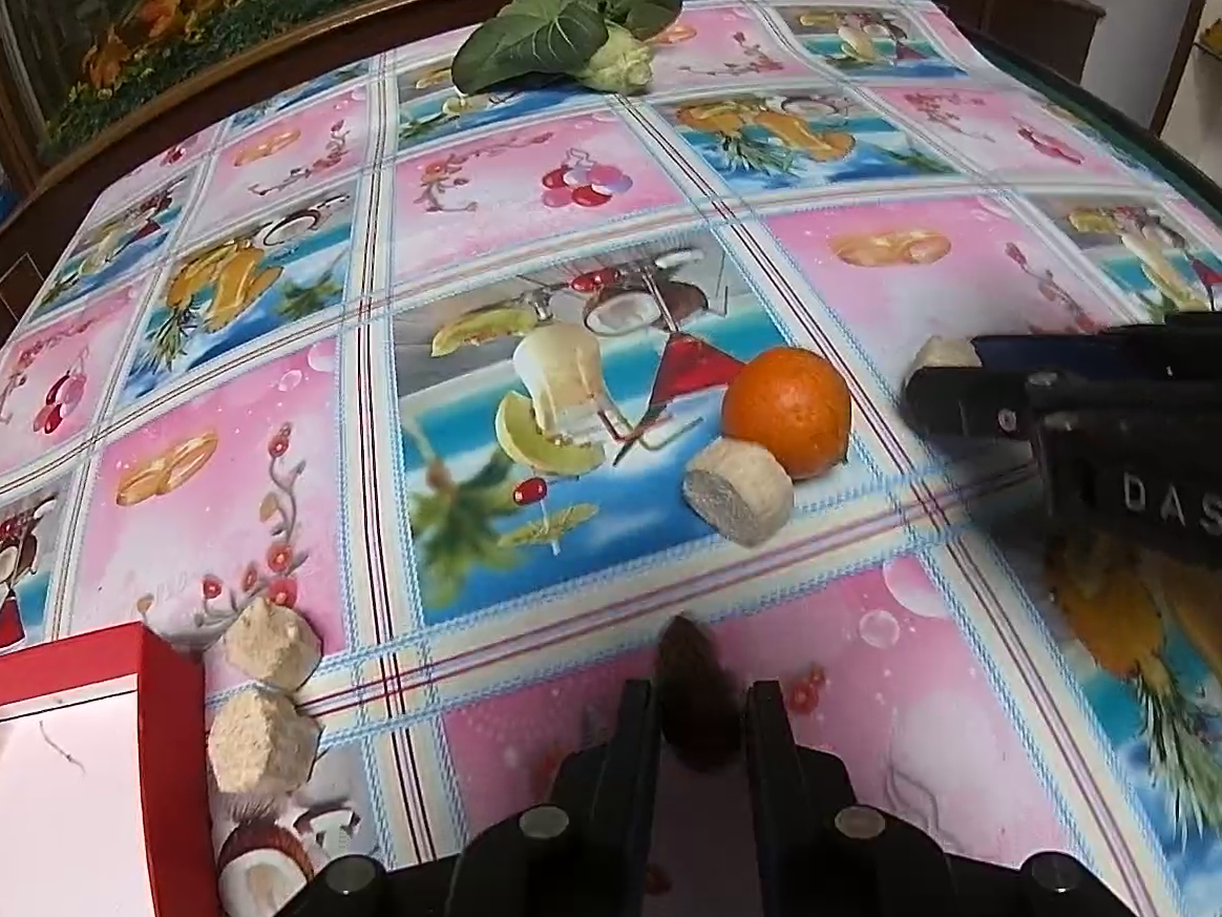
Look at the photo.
### Does the beige round slice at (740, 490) measure wider than 11 mm? Return a boolean.
true

### camera fixed. does the beige chunk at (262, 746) move left or right to get centred horizontally?
right

### left or right: which way does the beige round slice go to reach the beige chunk?
left

### The orange fruit at (787, 399) is the target. Which way does the beige chunk have to move in the image to reach it, right or left?
right

### Considering only the image's vertical axis, to reach the beige chunk, which way does the beige round slice need to move?
down

